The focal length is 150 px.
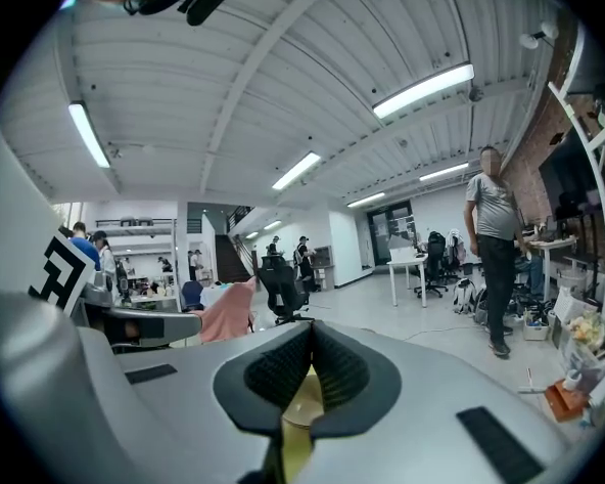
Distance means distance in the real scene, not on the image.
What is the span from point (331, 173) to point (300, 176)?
0.754 m

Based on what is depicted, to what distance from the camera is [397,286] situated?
11.252 feet

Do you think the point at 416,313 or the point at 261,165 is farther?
the point at 261,165

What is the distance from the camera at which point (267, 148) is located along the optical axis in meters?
2.516

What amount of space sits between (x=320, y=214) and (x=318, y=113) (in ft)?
10.478

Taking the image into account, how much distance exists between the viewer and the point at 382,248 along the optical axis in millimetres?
5191

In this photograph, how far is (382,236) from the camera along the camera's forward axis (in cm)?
515.9

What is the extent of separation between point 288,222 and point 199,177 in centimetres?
335.9

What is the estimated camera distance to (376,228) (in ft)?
17.445

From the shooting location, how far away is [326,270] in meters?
4.496

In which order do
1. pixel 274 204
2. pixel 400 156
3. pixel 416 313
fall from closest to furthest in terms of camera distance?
pixel 416 313 → pixel 400 156 → pixel 274 204

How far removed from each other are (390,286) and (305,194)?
3580 millimetres

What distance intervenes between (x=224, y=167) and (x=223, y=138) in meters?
0.817

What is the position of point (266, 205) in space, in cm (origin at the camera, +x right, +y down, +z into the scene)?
(-106.8, -108.0, 443.5)

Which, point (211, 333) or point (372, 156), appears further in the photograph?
point (372, 156)

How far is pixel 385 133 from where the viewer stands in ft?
6.750

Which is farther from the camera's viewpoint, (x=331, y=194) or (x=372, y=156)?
(x=331, y=194)

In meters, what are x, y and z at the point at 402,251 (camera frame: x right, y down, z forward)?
(1.633, 0.146, 2.247)

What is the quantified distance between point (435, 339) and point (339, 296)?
252.4 centimetres

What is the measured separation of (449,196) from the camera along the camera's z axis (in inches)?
139.18

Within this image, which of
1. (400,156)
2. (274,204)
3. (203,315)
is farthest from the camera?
(274,204)

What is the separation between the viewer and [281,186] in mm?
3123

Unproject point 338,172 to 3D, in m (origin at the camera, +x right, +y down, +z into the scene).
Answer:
(0.874, -1.713, 3.545)
